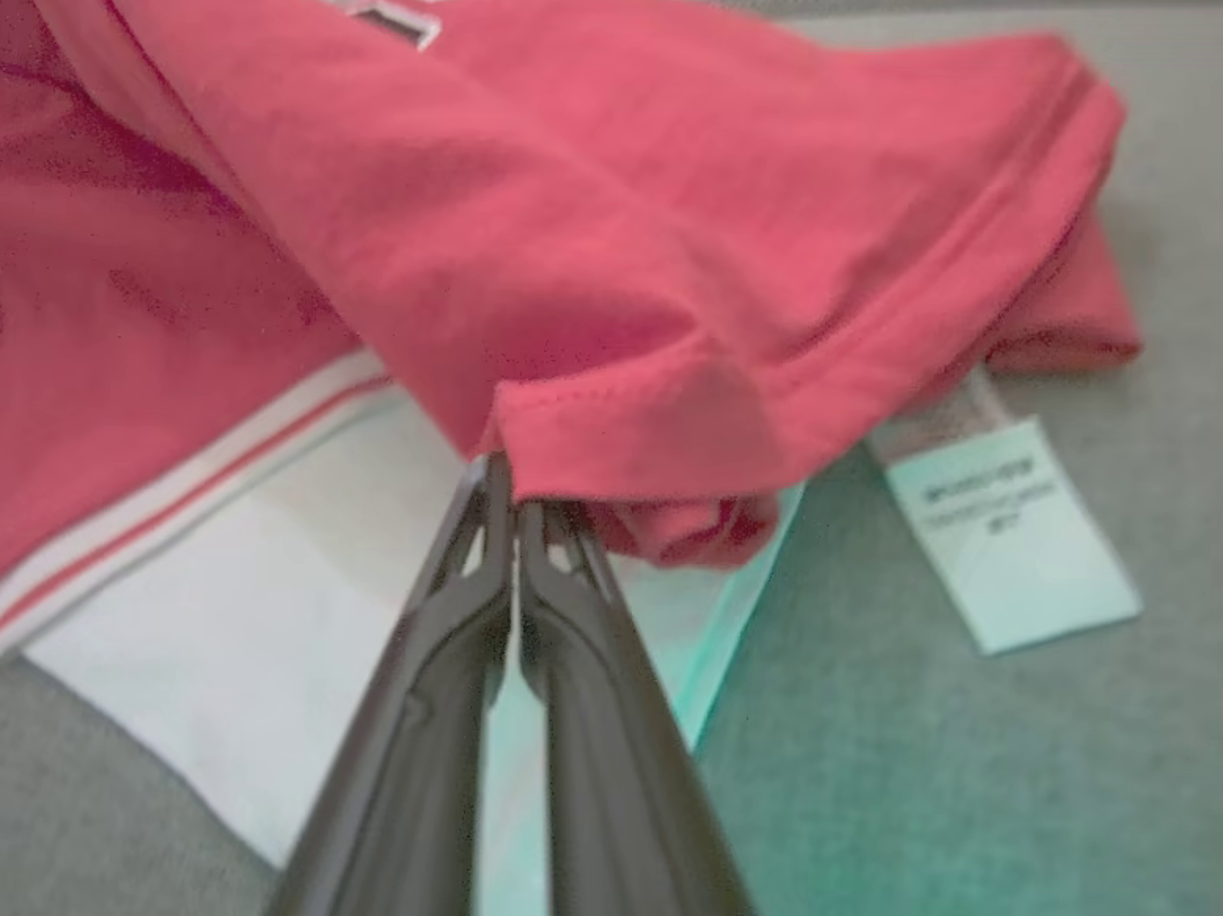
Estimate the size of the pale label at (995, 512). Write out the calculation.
True span ≈ 4.6 cm
Edges: (932, 403), (1067, 635)
Span in pixels = √((1067 − 932)² + (635 − 403)²) = 268 px
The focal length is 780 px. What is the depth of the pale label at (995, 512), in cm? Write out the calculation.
Distance = focal length × true span ÷ span in pixels = 780 × 4.6 ÷ 268 = 13.4 cm
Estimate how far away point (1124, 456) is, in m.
0.13
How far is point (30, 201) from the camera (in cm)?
19.5
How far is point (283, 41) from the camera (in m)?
0.14
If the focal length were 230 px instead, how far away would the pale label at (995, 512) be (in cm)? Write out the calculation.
Distance = focal length × true span ÷ span in pixels = 230 × 4.6 ÷ 268 = 3.9 cm
